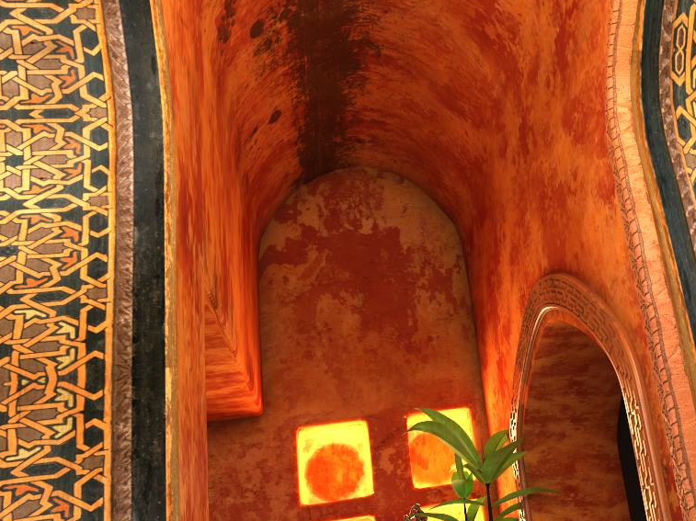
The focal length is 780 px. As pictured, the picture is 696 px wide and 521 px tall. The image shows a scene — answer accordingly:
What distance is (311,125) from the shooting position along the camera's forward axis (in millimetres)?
7389

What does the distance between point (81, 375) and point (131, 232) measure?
23.2 inches

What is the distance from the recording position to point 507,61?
5.60m

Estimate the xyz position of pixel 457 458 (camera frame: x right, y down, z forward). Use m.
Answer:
(0.89, 1.58, 6.18)

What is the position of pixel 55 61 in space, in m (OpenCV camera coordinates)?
(-1.15, -0.79, 3.51)

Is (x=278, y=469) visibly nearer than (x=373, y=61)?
No

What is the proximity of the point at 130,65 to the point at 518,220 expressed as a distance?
10.5ft

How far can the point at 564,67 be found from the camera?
4.56 meters

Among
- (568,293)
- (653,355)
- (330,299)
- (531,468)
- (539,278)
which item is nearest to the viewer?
(653,355)

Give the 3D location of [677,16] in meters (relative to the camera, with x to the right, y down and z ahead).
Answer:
(1.54, -1.18, 3.56)

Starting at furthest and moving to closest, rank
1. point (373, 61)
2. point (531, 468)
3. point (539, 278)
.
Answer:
point (373, 61) → point (531, 468) → point (539, 278)

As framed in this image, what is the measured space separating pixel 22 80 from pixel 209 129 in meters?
1.38

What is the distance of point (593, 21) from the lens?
13.3ft

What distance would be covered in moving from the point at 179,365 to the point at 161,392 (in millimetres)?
131

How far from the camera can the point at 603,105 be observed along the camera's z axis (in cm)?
396

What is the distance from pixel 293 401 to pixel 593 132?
4329 millimetres

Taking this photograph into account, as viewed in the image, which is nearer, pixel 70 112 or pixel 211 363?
pixel 70 112

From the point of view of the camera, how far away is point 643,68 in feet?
11.9

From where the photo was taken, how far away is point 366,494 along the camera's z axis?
7943 millimetres

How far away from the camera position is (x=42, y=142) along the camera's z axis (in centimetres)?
350

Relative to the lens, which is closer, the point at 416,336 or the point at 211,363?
the point at 211,363

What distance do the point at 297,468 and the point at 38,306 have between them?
176 inches

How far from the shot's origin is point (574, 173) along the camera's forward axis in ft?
14.7
